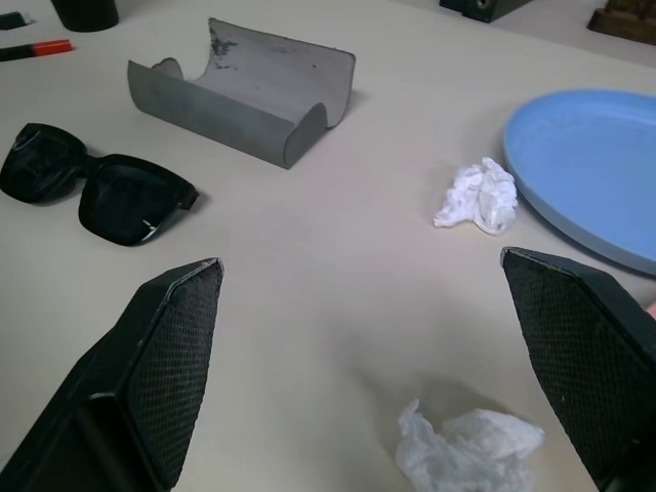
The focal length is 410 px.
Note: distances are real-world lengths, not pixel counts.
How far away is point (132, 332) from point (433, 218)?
0.726ft

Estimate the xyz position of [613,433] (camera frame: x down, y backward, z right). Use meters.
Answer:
(0.030, -0.064, 0.046)

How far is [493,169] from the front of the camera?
0.256 metres

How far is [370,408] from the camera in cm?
17.7

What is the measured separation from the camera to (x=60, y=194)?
26.2cm

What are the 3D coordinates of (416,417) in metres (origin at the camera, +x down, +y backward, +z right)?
(0.072, -0.168, 0.039)

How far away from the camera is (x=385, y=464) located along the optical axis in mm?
161

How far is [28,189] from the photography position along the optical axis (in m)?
0.252

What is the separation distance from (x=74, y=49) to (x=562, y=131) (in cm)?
46.2

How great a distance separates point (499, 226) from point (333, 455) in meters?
0.168

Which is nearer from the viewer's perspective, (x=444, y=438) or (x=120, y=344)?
(x=120, y=344)

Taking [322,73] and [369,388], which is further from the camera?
[322,73]

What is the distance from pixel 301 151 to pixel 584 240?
191 millimetres

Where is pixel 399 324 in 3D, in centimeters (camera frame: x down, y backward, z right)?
(4.0, -20.4, 3.8)

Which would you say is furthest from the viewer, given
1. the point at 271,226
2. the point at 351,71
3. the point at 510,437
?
the point at 351,71

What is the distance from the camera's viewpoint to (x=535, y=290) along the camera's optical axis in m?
0.086

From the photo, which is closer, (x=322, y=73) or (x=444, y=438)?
(x=444, y=438)

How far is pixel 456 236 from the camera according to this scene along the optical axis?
0.816 ft

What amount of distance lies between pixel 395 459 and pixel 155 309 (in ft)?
0.440

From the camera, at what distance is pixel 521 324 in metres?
0.095

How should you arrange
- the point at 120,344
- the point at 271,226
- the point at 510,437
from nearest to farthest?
the point at 120,344, the point at 510,437, the point at 271,226

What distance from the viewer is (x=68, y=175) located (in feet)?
0.855

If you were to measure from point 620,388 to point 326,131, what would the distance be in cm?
28.6
